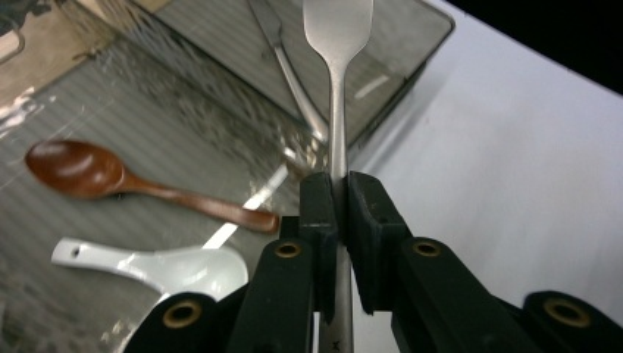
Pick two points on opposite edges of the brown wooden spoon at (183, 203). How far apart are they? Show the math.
True size ≈ 17.9 cm
Edge pixels: (27, 152), (271, 233)
Size in the image = √((271 − 27)² + (233 − 152)²) = 257 px
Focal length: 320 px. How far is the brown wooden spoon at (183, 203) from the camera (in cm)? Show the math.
Depth = focal length × true size / size in the image = 320 × 17.9 / 257 = 22.3 cm
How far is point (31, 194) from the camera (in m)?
0.232
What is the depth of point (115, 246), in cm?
22.5
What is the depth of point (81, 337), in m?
0.200
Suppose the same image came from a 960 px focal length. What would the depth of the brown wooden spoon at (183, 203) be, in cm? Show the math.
Depth = focal length × true size / size in the image = 960 × 17.9 / 257 = 66.9 cm
